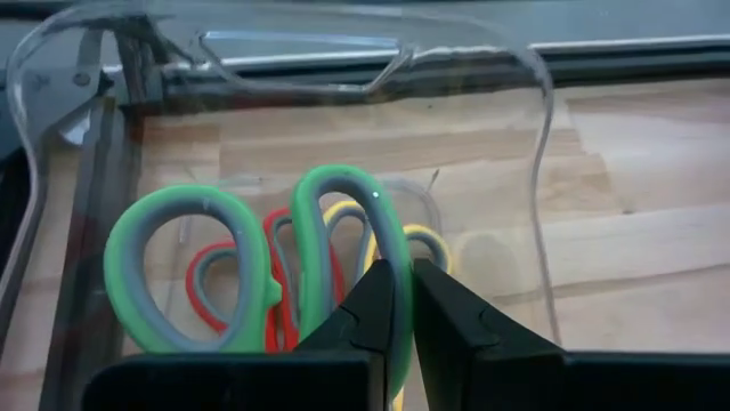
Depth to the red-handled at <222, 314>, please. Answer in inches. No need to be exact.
~7 inches
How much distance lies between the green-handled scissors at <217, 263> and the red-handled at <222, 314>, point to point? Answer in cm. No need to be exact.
~3 centimeters
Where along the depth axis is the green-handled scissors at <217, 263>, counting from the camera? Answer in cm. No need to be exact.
~19 centimeters
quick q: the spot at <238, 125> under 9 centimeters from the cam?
no
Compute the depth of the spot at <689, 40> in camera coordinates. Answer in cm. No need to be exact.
~26 centimeters
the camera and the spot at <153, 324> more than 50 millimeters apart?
yes
